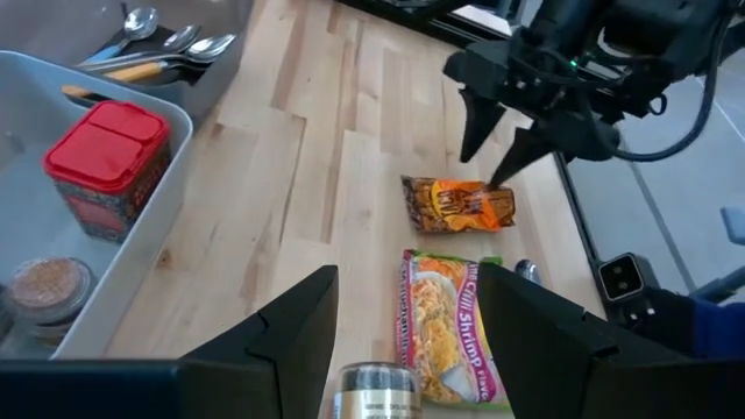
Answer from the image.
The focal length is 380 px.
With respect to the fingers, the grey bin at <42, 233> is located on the left.
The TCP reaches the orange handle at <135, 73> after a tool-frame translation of 22.6 centimetres left, 5.8 centimetres up and 25.9 centimetres forward.
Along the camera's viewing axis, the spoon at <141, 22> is 39.6 centimetres out.
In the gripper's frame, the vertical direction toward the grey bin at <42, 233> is down.
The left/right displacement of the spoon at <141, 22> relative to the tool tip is 26.0 centimetres left.
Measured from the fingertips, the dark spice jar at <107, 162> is 21.2 centimetres away.
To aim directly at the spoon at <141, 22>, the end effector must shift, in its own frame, up.
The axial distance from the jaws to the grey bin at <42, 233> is 14.7 centimetres.
